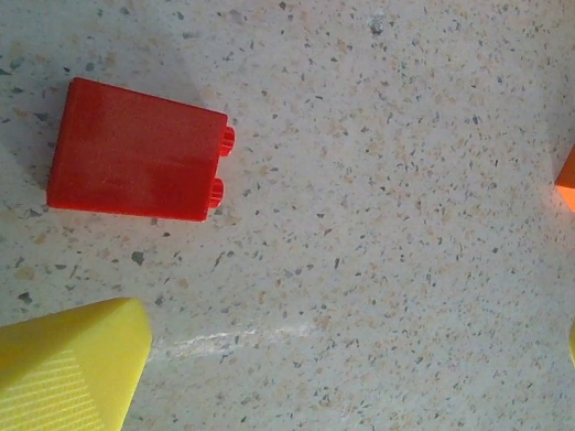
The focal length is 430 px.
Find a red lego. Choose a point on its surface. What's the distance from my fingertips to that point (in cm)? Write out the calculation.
Where the fingertips would meet: at (358, 323), depth ≈ 9.3 cm
Red lego: at (138, 154), depth ≈ 10.9 cm
Ahead = object depth − fingertip depth = 10.9 − 9.3 = 1.6 cm
Right of the fingertips ≈ -5.6 cm
Down from the fingertips ≈ -3.7 cm
Distance = √(ahead² + right² + down²) = √(1.6² + (-5.6)² + (-3.7)²) = 6.9 cm
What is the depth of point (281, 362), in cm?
16.1
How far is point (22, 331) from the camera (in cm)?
7.4
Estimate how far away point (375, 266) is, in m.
0.182
